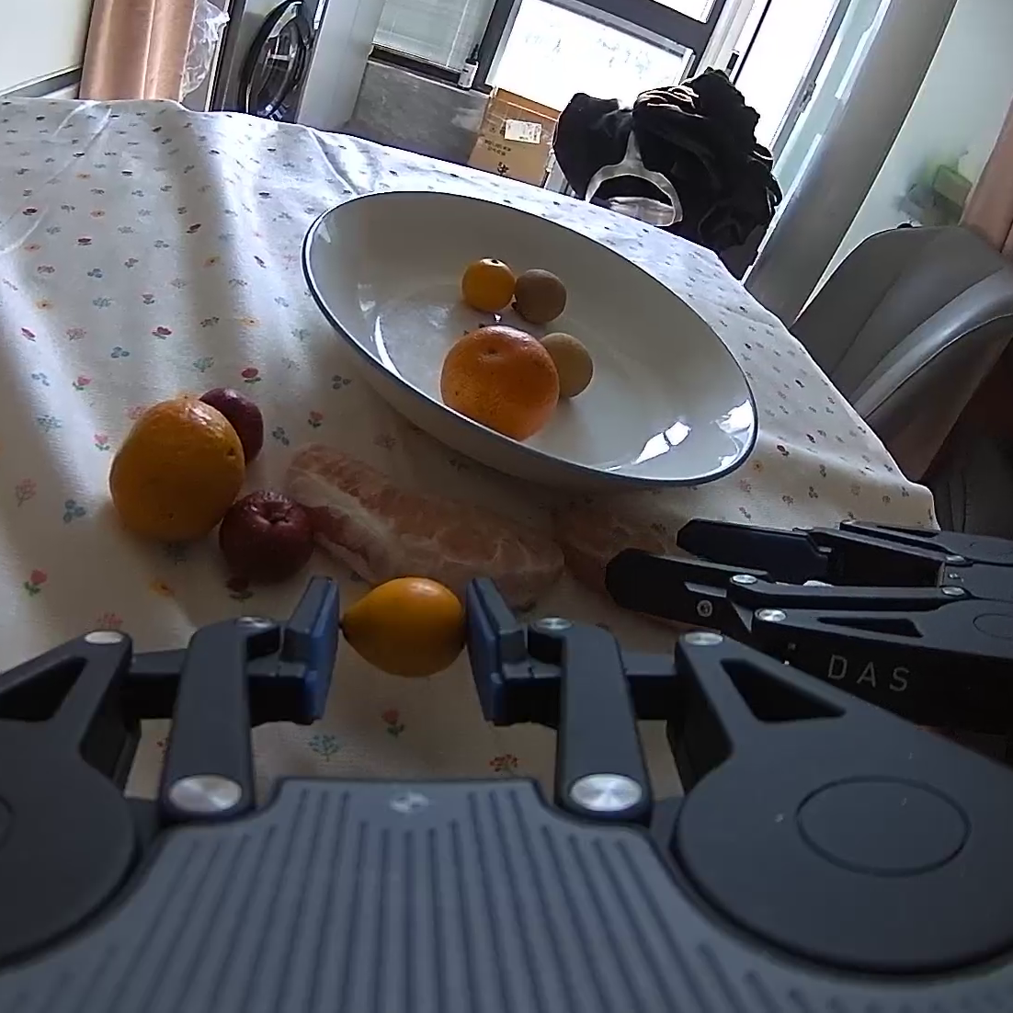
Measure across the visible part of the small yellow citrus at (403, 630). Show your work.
Real size ≈ 2.0 cm
Edge pixels: (403, 577), (403, 677)
Apparent size = 677 - 577 = 100 px
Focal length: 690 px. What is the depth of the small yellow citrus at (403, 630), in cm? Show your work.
Depth = focal length × real size / apparent size = 690 × 2.0 / 100 = 13.8 cm
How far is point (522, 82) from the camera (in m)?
2.55
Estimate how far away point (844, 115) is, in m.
1.01
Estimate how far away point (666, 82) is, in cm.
238.9
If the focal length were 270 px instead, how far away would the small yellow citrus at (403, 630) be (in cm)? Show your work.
Depth = focal length × real size / apparent size = 270 × 2.0 / 100 = 5.4 cm
